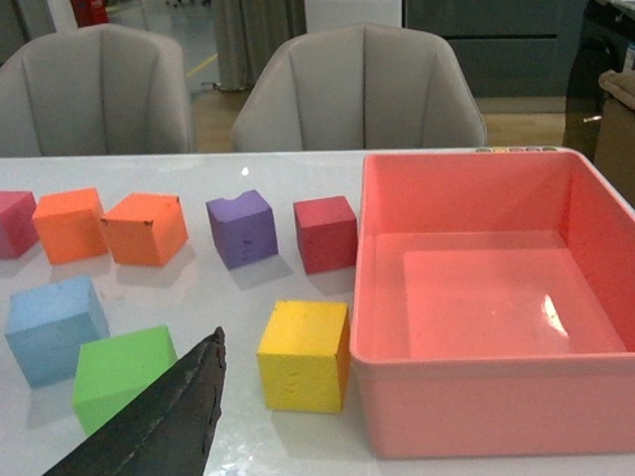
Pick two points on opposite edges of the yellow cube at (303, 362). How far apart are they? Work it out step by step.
Physical size: about 8.4 cm
Opposite edges: (303, 302), (303, 410)
Size in the image = 410 - 302 = 108 px
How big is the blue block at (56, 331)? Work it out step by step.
Physical size: about 8.2 cm
Opposite edges: (43, 286), (71, 377)
Size in the image = sqrt((71 - 43)^2 + (377 - 286)^2) = 95 px
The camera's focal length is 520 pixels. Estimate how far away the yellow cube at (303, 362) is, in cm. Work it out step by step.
Distance from the camera = focal length * physical size / size in the image = 520 * 8.4 / 108 = 40.4 cm
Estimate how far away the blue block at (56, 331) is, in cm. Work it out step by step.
Distance from the camera = focal length * physical size / size in the image = 520 * 8.2 / 95 = 44.9 cm
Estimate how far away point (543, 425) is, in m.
0.350
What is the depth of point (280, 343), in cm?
38.5
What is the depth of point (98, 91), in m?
1.063
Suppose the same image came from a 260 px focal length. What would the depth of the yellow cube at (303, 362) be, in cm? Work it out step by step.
Distance from the camera = focal length * physical size / size in the image = 260 * 8.4 / 108 = 20.2 cm
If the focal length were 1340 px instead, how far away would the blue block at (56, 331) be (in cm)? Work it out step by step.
Distance from the camera = focal length * physical size / size in the image = 1340 * 8.2 / 95 = 115.7 cm
